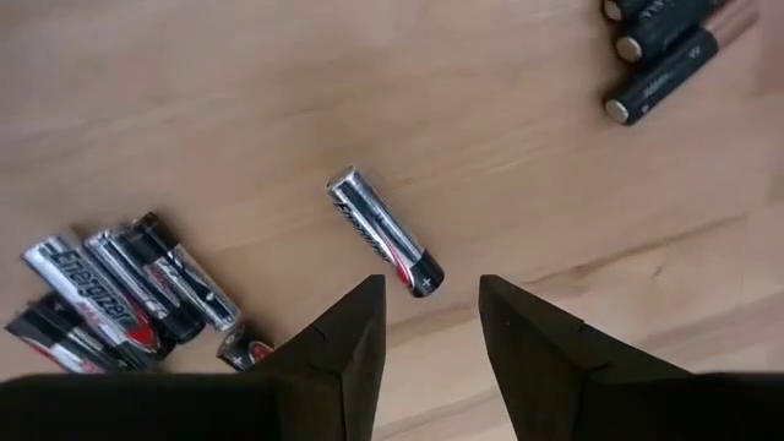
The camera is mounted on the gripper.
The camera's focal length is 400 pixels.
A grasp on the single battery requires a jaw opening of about 0.4 in.
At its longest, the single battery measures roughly 2.0 in.
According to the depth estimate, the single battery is 4.9 in from the camera.
